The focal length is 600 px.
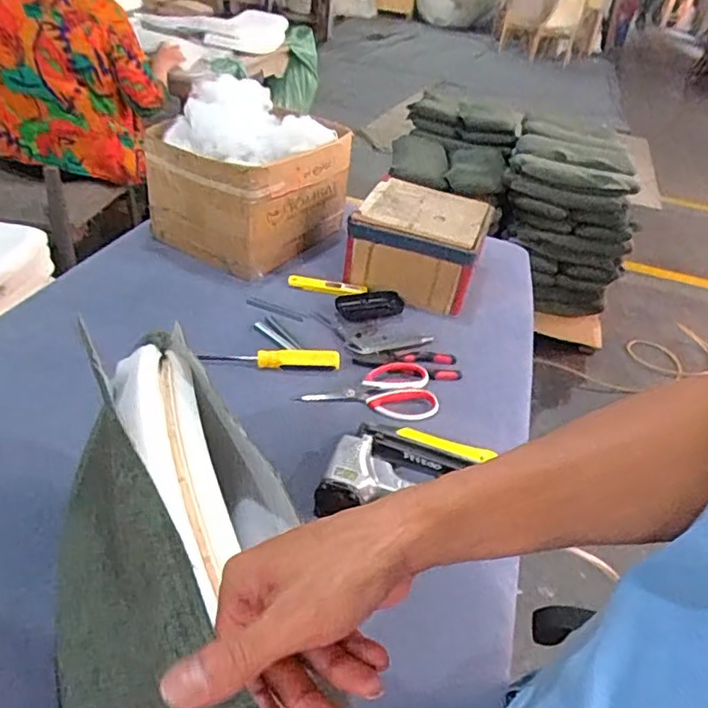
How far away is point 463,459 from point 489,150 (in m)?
1.97

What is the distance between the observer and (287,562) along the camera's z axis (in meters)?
0.29

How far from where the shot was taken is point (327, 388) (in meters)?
0.82

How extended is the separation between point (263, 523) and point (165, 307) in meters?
0.63

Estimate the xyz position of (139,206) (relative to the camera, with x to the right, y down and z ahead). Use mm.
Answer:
(-845, -580, 2362)

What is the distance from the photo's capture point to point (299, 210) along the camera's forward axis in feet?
3.48

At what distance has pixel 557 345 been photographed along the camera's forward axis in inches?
89.05

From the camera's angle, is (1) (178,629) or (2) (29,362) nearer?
(1) (178,629)

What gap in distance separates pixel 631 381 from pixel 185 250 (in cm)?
197.4

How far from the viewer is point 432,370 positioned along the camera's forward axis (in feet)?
2.87

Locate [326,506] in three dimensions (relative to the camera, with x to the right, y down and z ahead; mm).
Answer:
(-28, 159, 625)

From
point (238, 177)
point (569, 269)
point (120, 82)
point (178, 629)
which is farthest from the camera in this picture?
point (569, 269)

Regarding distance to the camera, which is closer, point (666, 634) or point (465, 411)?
point (666, 634)

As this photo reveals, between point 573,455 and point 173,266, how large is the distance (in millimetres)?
886

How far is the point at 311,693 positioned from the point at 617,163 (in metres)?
2.40

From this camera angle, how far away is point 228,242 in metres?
1.00

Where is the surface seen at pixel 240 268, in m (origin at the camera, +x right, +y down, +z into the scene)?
(-0.196, -0.148, 1.036)

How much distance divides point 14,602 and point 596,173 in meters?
2.09

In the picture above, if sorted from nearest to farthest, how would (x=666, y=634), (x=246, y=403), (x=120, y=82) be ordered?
(x=666, y=634)
(x=246, y=403)
(x=120, y=82)

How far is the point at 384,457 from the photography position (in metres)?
0.71

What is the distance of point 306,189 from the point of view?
105.0cm

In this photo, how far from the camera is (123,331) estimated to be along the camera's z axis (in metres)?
0.95

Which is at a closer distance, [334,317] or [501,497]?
[501,497]
